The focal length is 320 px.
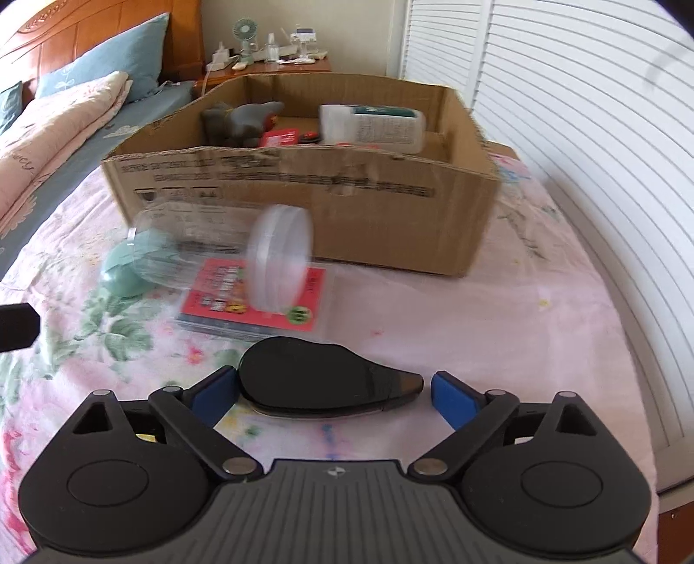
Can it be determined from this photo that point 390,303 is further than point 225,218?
Yes

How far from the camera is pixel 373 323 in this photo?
17.9 centimetres

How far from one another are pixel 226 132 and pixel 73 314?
8.32 inches

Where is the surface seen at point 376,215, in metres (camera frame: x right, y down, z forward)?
(0.021, -0.044, 0.170)

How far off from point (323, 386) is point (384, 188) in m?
0.100

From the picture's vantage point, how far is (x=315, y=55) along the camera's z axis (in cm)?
100.9

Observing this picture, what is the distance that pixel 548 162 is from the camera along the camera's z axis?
1.333 ft

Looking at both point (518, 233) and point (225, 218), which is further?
point (518, 233)

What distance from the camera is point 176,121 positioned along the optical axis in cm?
23.1

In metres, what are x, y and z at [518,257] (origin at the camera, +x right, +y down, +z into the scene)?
(0.137, -0.030, 0.217)

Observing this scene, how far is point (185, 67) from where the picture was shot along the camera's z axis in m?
0.916

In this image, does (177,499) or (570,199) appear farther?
(570,199)

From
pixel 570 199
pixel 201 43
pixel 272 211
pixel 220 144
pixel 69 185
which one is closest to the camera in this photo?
pixel 272 211

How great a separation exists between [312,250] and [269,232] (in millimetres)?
65

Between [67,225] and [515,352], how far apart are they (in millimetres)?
402

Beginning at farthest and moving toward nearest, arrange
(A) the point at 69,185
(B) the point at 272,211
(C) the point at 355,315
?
(A) the point at 69,185
(C) the point at 355,315
(B) the point at 272,211

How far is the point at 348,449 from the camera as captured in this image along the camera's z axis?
13.4 centimetres

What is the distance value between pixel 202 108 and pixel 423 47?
3.388 ft

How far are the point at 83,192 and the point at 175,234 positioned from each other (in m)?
0.275

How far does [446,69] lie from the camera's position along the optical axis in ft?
2.440

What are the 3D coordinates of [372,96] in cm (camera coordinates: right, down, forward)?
(4.1, -23.3, 32.4)

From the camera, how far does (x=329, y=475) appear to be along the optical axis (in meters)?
0.053

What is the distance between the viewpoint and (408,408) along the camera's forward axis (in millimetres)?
144
